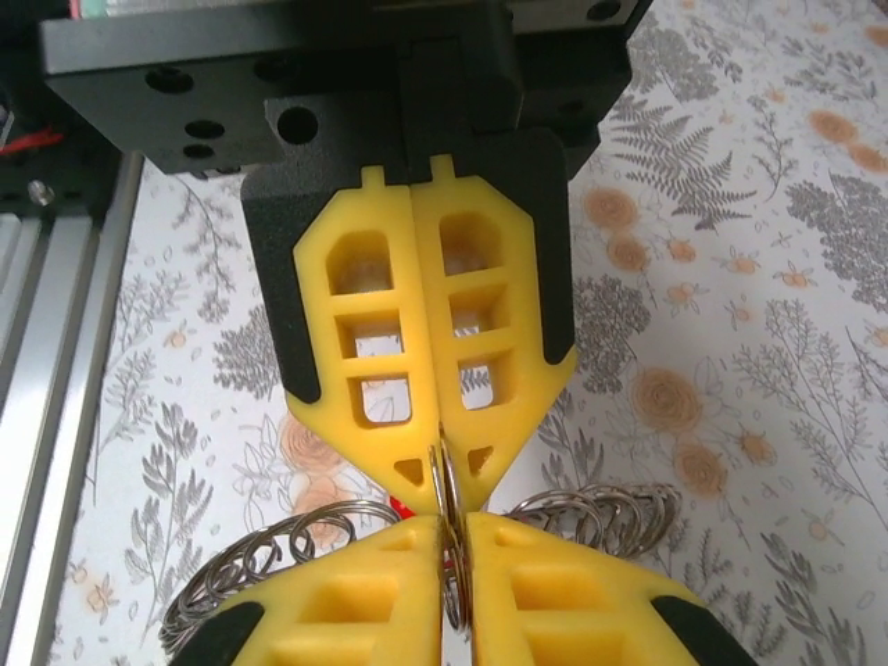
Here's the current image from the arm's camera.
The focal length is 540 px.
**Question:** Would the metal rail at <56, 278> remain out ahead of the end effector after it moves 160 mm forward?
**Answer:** Yes.

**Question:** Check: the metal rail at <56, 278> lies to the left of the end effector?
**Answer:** Yes.

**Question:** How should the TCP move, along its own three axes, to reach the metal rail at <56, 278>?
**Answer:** 234 mm to the left, 34 mm down, 236 mm forward.

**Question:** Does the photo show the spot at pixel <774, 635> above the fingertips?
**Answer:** No.

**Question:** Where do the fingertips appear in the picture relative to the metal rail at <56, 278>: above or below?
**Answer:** Below.

